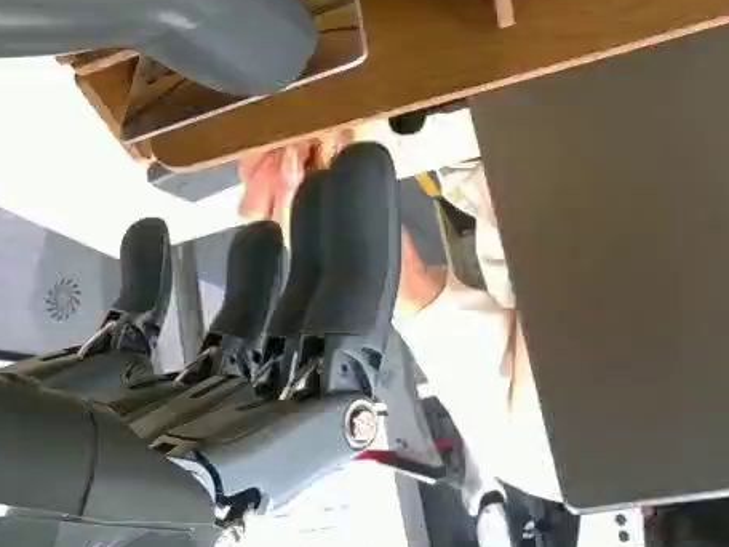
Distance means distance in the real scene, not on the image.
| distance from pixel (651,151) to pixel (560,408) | 112 mm |
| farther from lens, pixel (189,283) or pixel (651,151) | Pixel (189,283) |
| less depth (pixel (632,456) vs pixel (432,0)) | Pixel (432,0) |
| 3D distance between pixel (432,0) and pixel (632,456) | 157 mm |
